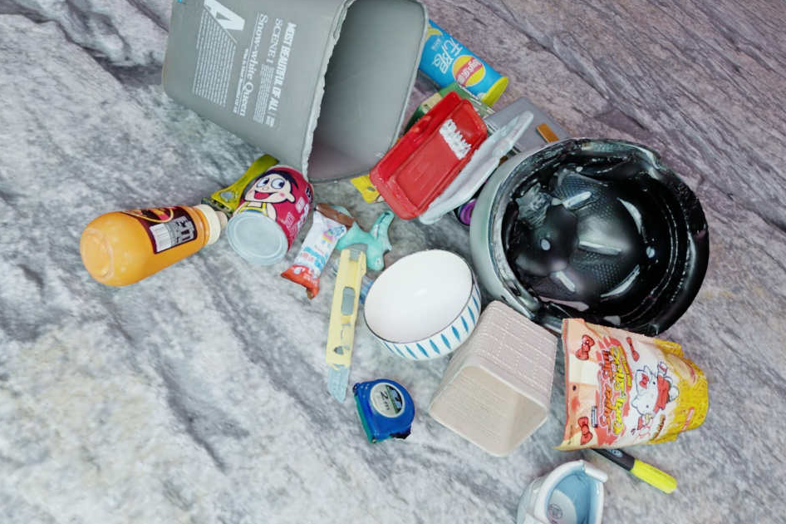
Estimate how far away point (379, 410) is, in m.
0.69
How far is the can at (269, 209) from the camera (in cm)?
78.2
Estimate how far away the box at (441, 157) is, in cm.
86.3
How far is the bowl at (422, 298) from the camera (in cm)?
75.9
